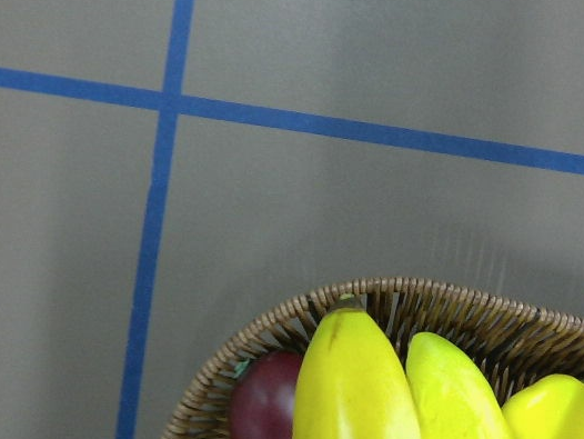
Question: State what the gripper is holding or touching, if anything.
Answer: Nothing; no gripper is visible.

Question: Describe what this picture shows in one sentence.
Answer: A woven basket holding yellow, yellow-green and dark purple-red produce sits on a grey surface marked with crossing lines of blue tape.

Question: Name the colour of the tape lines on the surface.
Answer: The tape lines are blue.

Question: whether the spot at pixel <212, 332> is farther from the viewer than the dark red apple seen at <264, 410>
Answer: yes

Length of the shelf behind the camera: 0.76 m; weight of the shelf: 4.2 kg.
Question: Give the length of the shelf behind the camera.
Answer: The shelf behind the camera is 0.76 m long.

